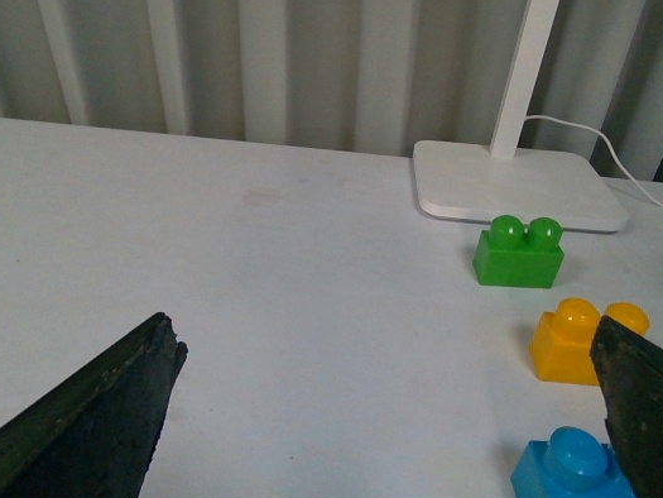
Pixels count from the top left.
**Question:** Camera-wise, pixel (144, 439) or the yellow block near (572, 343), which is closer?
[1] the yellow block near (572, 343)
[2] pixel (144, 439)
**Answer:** 2

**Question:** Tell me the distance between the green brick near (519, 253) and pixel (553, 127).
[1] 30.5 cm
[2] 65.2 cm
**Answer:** 1

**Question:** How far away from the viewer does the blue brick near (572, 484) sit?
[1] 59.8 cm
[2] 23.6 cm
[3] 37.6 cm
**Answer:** 2

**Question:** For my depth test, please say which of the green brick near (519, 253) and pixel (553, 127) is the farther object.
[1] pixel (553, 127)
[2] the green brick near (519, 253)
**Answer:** 1

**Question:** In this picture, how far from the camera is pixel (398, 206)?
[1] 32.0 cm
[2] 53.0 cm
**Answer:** 2

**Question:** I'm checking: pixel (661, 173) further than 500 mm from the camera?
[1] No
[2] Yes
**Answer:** 2

